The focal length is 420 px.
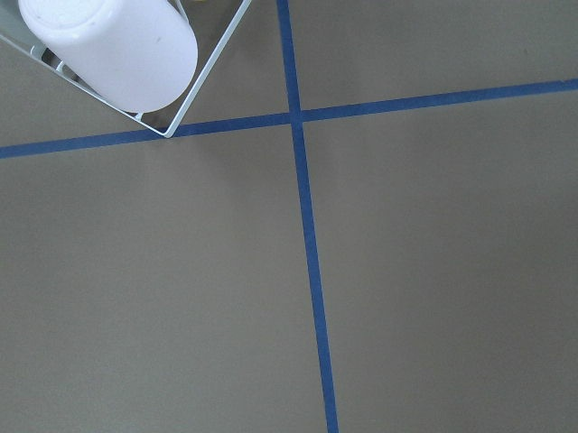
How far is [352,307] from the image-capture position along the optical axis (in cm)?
36.7

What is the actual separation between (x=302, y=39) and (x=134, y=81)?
171 millimetres

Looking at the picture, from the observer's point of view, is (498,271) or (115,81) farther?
(498,271)

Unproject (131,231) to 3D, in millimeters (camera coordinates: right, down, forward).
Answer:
(-137, 11, 364)

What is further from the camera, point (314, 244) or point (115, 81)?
point (314, 244)

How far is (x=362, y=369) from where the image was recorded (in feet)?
1.21

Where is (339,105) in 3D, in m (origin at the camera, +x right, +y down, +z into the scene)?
(0.043, -0.098, 0.362)

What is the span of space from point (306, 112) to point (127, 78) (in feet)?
0.54

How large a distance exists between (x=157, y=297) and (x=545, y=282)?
33.9cm

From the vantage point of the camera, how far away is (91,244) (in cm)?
36.4

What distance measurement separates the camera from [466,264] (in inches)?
14.44

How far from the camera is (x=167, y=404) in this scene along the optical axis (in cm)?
36.8

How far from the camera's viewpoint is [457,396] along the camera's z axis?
0.37 m

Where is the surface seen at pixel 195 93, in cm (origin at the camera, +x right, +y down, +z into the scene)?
(-8.0, -10.7, 35.9)

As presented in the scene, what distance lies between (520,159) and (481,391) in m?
0.21

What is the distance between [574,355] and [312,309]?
236 millimetres

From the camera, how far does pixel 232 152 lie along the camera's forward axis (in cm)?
36.3

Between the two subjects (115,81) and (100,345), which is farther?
(100,345)

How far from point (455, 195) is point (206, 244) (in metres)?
0.22

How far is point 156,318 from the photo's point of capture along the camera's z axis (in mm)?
366

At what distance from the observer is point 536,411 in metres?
0.37
